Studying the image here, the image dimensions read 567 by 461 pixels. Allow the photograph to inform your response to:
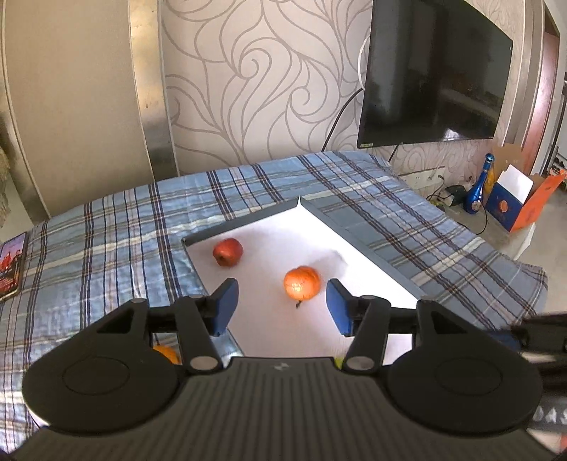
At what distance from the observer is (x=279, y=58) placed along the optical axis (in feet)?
1.70

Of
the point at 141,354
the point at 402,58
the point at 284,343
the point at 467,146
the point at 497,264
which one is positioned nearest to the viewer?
the point at 141,354

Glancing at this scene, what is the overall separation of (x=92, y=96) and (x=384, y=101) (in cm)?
66.8

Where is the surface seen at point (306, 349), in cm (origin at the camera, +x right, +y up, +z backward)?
(2.3, -12.0, -23.2)

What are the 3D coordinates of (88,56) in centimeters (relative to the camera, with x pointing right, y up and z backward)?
(-35.3, 30.3, -30.9)

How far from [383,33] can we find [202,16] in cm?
40.9

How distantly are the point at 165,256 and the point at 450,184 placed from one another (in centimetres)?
129.8

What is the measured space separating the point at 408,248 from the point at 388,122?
0.45m

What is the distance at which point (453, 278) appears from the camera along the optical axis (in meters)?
0.29

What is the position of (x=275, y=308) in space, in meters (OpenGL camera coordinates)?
(-0.007, -0.089, -0.268)

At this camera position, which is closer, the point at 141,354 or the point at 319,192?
the point at 141,354

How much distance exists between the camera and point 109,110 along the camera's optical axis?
1.284 ft

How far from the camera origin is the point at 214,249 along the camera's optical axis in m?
0.30

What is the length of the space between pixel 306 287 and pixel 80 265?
1.052ft

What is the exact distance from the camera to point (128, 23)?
30.8 centimetres

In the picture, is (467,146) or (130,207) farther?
(467,146)

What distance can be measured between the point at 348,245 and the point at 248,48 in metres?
0.46

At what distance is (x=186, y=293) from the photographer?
0.28 meters

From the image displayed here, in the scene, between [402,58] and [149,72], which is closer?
[149,72]

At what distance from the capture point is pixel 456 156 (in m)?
1.04

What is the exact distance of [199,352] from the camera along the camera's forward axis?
0.211ft

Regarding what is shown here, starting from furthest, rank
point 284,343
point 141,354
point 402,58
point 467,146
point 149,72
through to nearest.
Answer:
point 467,146, point 402,58, point 149,72, point 284,343, point 141,354

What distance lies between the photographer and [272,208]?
13.92 inches
